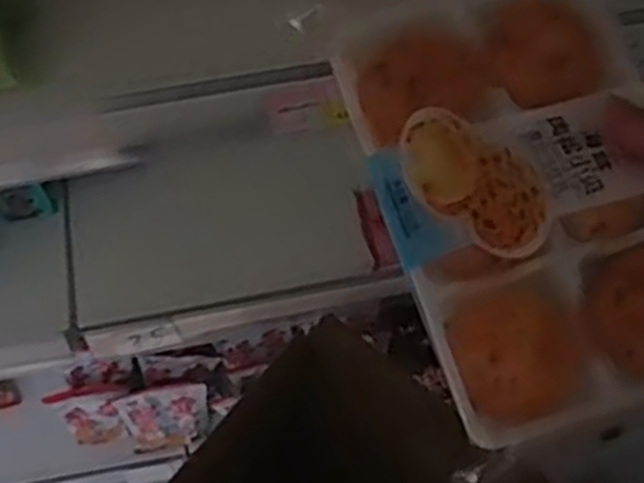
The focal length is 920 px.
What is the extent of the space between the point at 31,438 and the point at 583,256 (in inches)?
51.94

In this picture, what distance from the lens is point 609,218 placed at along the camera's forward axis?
1.291ft

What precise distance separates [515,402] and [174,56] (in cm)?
40.3

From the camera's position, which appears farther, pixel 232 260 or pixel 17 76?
pixel 232 260

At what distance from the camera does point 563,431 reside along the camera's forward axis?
0.370m

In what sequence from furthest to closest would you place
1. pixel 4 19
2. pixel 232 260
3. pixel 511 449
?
1. pixel 232 260
2. pixel 4 19
3. pixel 511 449

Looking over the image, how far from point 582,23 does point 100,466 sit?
50.43 inches

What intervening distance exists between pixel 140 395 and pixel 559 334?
3.672 ft

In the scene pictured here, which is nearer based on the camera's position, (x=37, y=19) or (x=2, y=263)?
(x=37, y=19)

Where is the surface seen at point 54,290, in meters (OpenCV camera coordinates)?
(-0.315, 0.060, 1.136)

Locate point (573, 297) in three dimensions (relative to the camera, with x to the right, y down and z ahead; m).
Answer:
(0.108, 0.024, 0.385)

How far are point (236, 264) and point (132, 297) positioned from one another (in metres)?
0.124

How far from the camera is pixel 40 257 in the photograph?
1.117 meters

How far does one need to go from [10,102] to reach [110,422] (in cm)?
87.9

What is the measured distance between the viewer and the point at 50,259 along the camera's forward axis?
3.676ft

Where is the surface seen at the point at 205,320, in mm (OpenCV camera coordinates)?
(-128, 89, 1041)

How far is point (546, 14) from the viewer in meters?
0.422

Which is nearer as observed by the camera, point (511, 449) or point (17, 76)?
point (511, 449)

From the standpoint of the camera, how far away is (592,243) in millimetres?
392

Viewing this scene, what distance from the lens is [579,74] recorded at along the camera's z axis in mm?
422

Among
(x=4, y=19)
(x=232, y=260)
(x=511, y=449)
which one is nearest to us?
(x=511, y=449)

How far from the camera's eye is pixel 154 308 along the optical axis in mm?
1046

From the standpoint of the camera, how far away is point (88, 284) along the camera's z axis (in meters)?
1.047
